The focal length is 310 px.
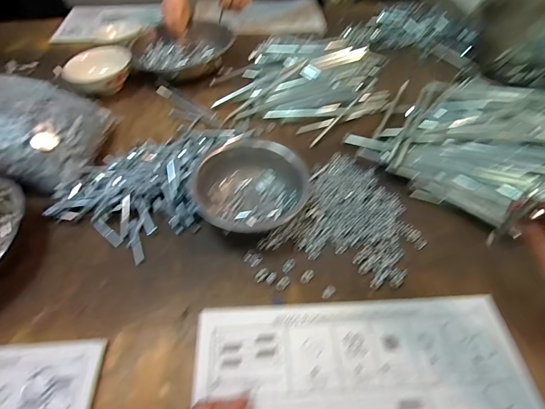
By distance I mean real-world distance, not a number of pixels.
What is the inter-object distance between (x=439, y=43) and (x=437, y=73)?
106 millimetres

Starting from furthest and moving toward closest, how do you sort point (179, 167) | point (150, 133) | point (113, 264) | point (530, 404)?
point (150, 133)
point (179, 167)
point (113, 264)
point (530, 404)

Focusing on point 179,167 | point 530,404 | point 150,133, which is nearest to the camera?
point 530,404

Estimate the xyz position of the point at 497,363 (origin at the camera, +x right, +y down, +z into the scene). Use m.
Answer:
(0.264, 0.186, 0.362)

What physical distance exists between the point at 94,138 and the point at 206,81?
30.7cm

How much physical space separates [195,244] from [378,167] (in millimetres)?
346

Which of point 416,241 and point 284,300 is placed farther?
point 416,241

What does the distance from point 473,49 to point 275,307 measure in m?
0.84

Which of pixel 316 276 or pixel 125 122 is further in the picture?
pixel 125 122

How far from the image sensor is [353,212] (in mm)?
497

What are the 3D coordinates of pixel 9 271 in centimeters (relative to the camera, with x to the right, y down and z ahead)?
(-39.7, 10.1, 46.5)

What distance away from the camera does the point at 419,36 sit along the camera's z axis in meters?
0.87

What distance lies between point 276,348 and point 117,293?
9.12 inches

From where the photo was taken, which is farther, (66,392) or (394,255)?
(394,255)

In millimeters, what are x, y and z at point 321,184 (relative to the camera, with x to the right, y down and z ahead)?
(86, -35, 538)

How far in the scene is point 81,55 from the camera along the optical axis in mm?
717

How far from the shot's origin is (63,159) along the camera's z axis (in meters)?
0.52

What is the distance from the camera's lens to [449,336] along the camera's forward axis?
0.38m

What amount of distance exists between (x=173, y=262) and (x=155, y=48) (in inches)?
25.89

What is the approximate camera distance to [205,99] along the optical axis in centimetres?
72.8

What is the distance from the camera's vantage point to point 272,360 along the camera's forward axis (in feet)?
1.22

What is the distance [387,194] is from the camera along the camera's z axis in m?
0.52

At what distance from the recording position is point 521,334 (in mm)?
377
